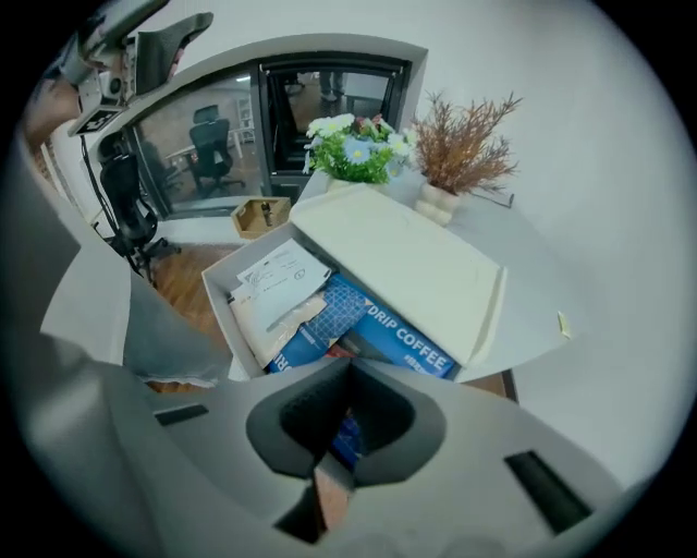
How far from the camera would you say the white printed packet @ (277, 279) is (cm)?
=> 16.2 centimeters.
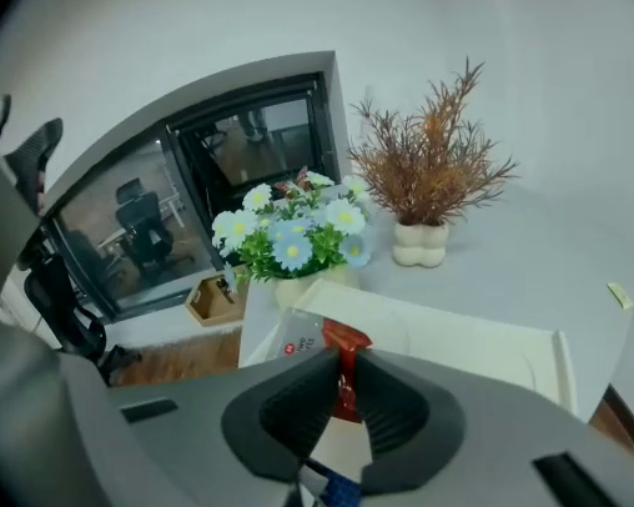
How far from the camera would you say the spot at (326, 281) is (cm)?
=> 20.1 centimeters.
